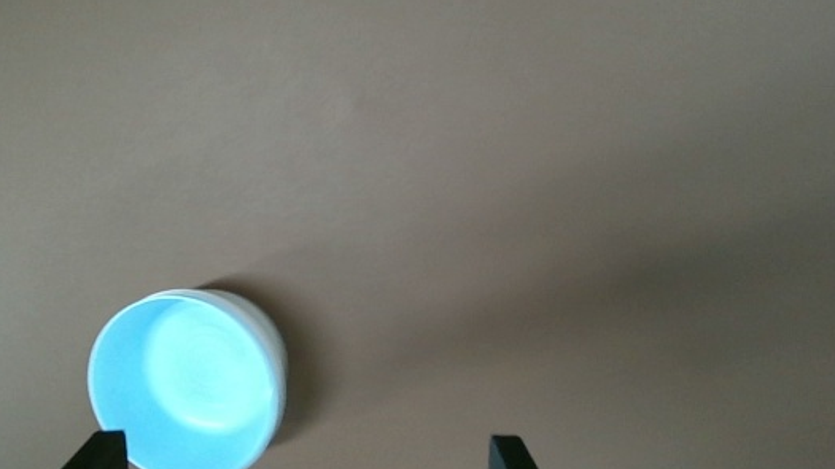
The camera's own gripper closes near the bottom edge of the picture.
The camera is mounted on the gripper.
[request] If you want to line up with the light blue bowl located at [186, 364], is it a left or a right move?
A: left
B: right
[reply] A: left
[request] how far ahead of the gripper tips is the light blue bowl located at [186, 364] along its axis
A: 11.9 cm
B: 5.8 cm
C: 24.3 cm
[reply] C: 24.3 cm
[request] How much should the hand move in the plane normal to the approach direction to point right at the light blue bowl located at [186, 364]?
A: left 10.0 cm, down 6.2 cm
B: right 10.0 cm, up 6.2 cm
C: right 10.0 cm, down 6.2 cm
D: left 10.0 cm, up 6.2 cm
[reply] A: left 10.0 cm, down 6.2 cm
